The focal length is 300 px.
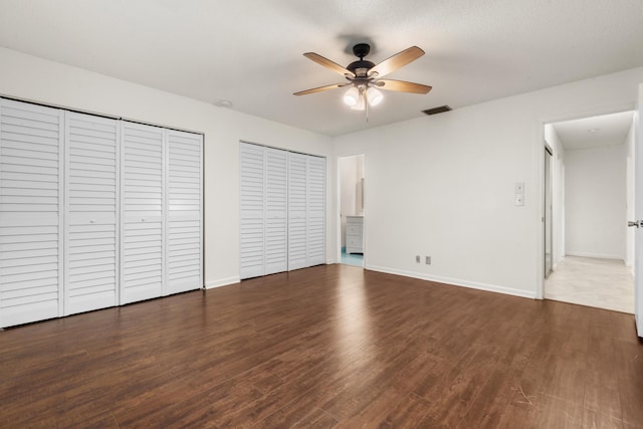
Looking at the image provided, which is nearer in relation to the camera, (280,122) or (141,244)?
(141,244)

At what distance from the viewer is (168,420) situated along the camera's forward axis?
154cm

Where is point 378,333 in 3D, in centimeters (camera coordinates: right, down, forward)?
(50, 104, 261)

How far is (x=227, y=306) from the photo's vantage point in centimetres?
334

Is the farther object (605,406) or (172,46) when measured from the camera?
(172,46)

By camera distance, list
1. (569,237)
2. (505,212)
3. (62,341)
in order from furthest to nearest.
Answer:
1. (569,237)
2. (505,212)
3. (62,341)

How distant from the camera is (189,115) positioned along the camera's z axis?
3.91 m

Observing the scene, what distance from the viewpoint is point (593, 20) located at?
2.23m

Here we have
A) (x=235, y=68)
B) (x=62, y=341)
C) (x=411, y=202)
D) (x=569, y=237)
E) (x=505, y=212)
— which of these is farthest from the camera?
(x=569, y=237)

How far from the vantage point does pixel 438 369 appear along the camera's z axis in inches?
79.8

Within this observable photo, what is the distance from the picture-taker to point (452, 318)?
9.70ft

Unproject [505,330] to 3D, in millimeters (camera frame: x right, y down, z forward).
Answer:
(1661, 1041, 2689)

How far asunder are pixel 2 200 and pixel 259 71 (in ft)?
8.74

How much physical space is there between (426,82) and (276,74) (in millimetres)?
1669

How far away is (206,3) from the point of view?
210 cm

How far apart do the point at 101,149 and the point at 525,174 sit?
4.94 metres

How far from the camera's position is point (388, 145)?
16.7ft

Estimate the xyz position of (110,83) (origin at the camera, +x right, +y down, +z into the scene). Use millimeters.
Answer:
(-2308, -1426, 3258)

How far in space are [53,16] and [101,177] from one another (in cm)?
153

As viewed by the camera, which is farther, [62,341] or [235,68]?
[235,68]

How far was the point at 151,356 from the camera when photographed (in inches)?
87.7

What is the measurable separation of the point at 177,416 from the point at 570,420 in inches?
80.5

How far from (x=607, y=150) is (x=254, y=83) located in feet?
24.9
